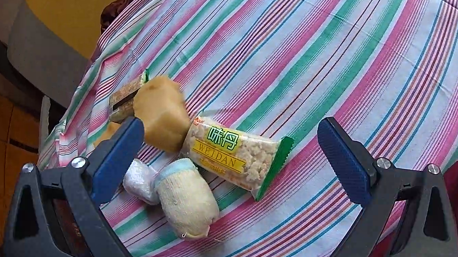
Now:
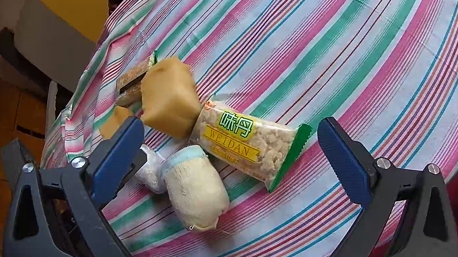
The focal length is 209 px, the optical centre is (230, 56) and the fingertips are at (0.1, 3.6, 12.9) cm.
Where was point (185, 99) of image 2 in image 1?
[175, 115]
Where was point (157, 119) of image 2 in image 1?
[150, 134]
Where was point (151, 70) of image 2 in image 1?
[143, 87]
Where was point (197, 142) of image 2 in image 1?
[187, 155]
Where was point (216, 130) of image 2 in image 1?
[205, 143]
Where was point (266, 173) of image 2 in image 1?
[252, 183]
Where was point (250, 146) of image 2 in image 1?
[237, 158]
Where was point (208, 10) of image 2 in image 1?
[197, 29]
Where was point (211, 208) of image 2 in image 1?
[202, 216]
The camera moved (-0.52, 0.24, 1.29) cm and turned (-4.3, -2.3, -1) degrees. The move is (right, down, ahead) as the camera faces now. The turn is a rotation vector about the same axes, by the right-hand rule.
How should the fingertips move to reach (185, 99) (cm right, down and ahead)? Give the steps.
In image 1: (175, 115)
Lens distortion: small
Without the rotation = (175, 115) rotated by (4.3, 2.3, 1) degrees = (184, 97)
Disparity in y = 97 - 99 = -2 px, too small to triangulate
Estimated depth ≈ 19.6 cm
Right of the camera ≈ -4.4 cm
Down from the camera ≈ 4.2 cm
From the fingertips = (right, down, depth) - fingertips = (-4.4, 4.2, 19.6) - (0.1, 3.6, 12.9) = (-4.5, 0.6, 6.7) cm
Between the fingers? no
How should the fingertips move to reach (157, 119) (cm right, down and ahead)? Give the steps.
In image 1: (150, 134)
Lens distortion: too large to triangulate
Estimated depth ≈ 18.8 cm
Right of the camera ≈ -7.1 cm
Down from the camera ≈ 6.2 cm
From the fingertips = (right, down, depth) - fingertips = (-7.1, 6.2, 18.8) - (0.1, 3.6, 12.9) = (-7.2, 2.6, 5.9) cm
Between the fingers? no
